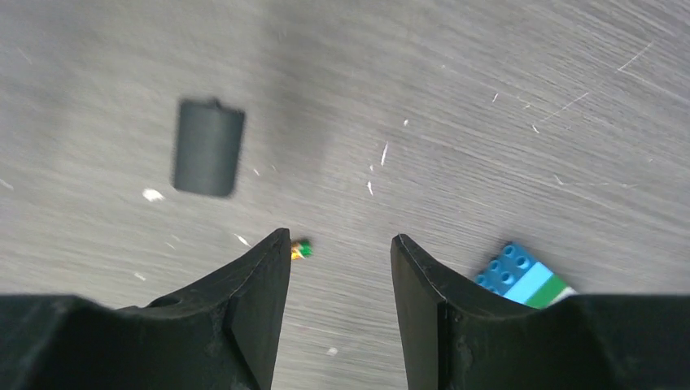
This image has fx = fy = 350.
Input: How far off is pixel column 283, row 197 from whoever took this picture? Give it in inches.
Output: Roughly 9.4 inches
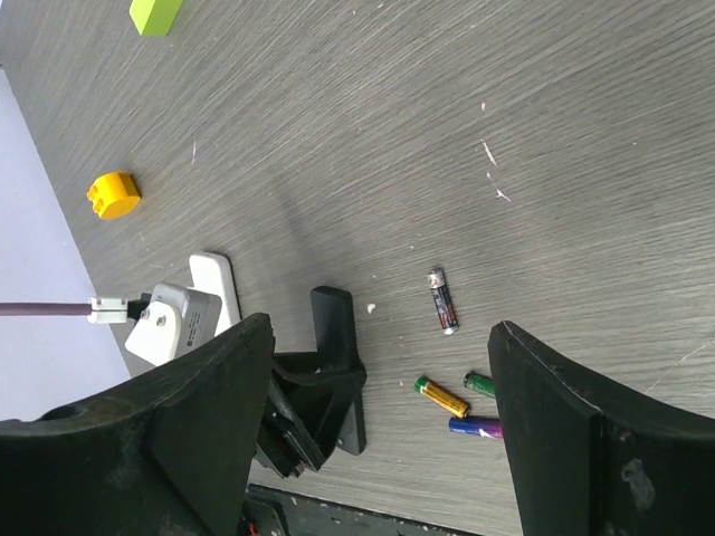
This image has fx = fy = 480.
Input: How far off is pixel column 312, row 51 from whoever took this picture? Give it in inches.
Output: Roughly 13.2 inches
